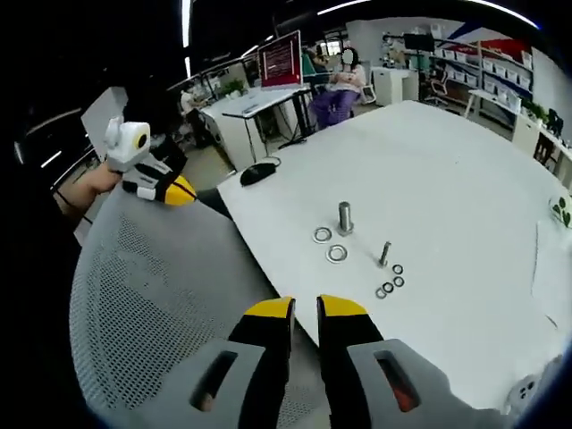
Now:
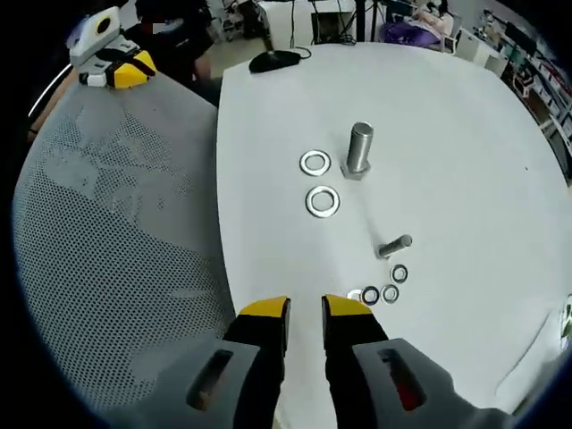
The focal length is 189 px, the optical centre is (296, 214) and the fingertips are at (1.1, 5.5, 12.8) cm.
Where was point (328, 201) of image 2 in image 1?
[339, 252]
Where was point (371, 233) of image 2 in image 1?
[372, 258]
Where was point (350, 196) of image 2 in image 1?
[350, 244]
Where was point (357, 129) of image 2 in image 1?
[341, 206]
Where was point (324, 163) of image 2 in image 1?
[327, 233]
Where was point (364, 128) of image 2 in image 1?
[344, 204]
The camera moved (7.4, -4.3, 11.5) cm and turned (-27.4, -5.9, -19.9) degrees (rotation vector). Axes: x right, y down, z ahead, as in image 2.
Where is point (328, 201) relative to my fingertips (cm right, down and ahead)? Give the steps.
Same point in image 1: (339, 252)
Lens distortion: small
With the camera's turn undone = (339, 252) rotated by (27.4, 5.9, 19.9) degrees = (360, 178)
Parallax in x = 360 - 328 = 32 px
Pixels from centre = 360 - 296 = 64 px
Depth = (focal length × move right - pixels from centre × move ahead) / parallax = (189 × 7.4 - 64 × 11.5) / 32 = (1398.6 - 736) / 32 = 662.6 / 32 = 20.7 cm
Right of the camera = (x - centre x) × depth / focal length = (328 - 296) × 20.7 / 189 = 3.5 cm
Down from the camera = (y - centre y) × depth / focal length = (201 - 214) × 20.7 / 189 = -1.4 cm
Offset = (right, down, depth) - fingertips = (3.5, -1.4, 20.7) - (1.1, 5.5, 12.8) = (2.4, -6.9, 7.9) cm
Between the fingers? no
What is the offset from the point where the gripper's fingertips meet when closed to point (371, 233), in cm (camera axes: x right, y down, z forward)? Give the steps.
Same point in image 1: (372, 258)
Lens distortion: too large to triangulate
Depth by eye ≈ 18.0 cm
Right of the camera ≈ 7.5 cm
Down from the camera ≈ 2.0 cm
Offset = (right, down, depth) - fingertips = (7.5, 2.0, 18.0) - (1.1, 5.5, 12.8) = (6.4, -3.5, 5.2) cm
Between the fingers? no
